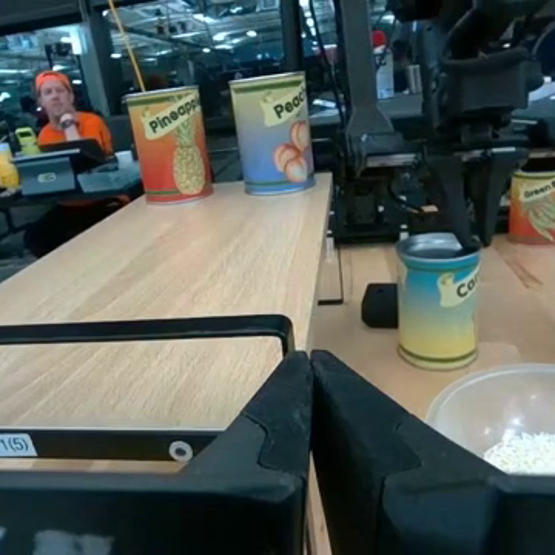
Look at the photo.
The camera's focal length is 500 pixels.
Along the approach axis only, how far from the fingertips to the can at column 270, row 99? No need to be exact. 35 centimetres
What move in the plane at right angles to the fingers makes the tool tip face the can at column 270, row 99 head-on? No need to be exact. Left: 0 centimetres and up: 6 centimetres
